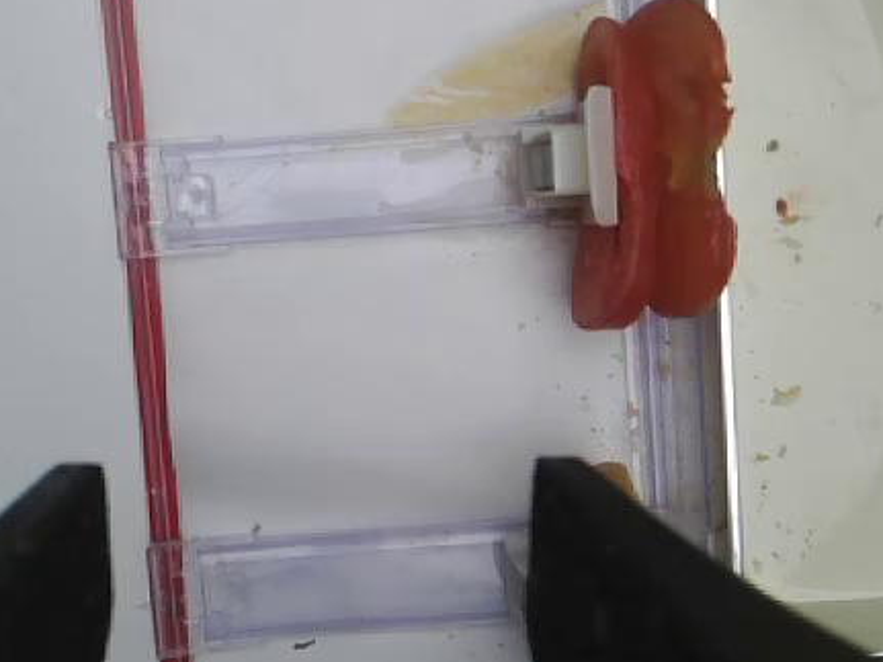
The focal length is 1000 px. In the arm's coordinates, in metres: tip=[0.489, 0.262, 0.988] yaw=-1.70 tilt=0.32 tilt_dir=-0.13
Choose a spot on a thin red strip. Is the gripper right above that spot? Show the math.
Thin red strip: at (144, 302)
Spot straight below the gripper: (310, 346)
Offset right in the picture ≈ -0.056 m
Offset up in the picture ≈ 0.015 m
Picture right, in the arm's axes = (cos(yaw), sin(yaw)) = (cos(-1.70), sin(-1.70)) = (-0.129, -0.992)
Picture up, in the arm's axes = (-sin(yaw), cos(yaw)) = (0.992, -0.129)
Move = offset right · picture right + offset up · picture up = -0.056 · (-0.129, -0.992) + 0.015 · (0.992, -0.129) = (0.022, 0.054) m
Target = tip + move = (0.489, 0.262) + (0.022, 0.054) = (0.511, 0.316) m
Distance to move = √(0.022² + 0.054²) = 0.058 m
Lined up (within 0.02 m)? 0.058 ≥ 0.02, so no
